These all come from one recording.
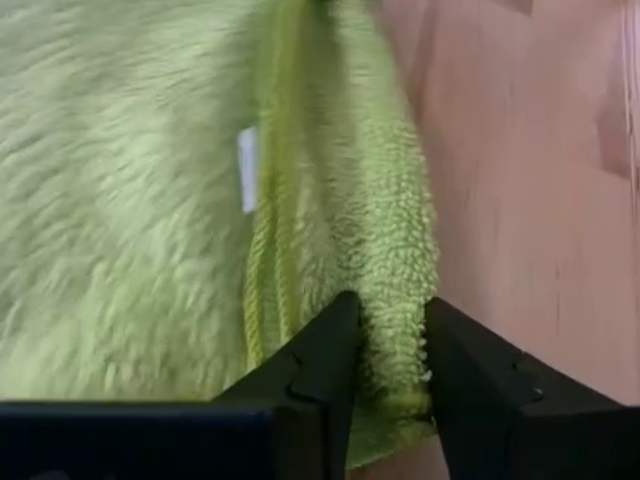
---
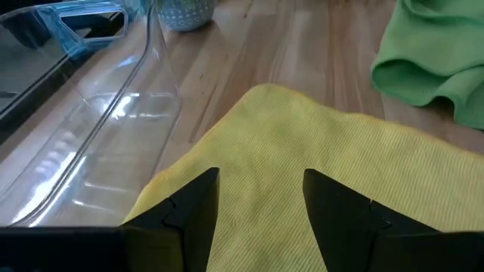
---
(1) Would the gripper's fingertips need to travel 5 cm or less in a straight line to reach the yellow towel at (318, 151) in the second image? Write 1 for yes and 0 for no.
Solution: 0
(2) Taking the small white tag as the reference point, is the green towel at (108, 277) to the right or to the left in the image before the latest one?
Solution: left
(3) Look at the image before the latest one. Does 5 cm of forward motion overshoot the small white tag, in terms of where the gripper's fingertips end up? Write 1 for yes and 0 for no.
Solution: 1
